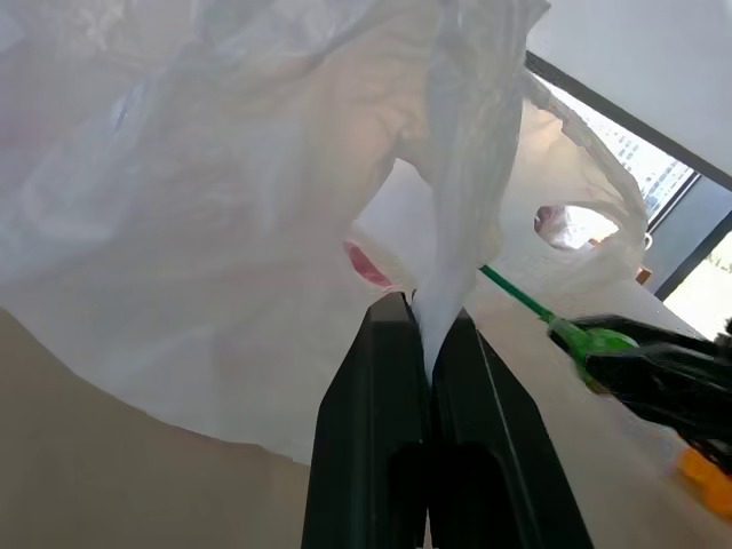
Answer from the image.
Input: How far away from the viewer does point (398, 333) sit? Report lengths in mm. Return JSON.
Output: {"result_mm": 70}
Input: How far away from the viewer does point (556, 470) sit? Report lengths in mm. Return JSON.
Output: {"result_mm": 59}
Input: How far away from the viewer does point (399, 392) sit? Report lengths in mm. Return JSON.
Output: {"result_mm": 62}
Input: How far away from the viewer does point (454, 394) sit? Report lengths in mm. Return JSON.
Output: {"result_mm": 61}
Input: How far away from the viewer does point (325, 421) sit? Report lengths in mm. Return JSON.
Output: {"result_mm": 62}
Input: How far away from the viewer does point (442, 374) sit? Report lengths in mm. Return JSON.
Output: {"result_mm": 64}
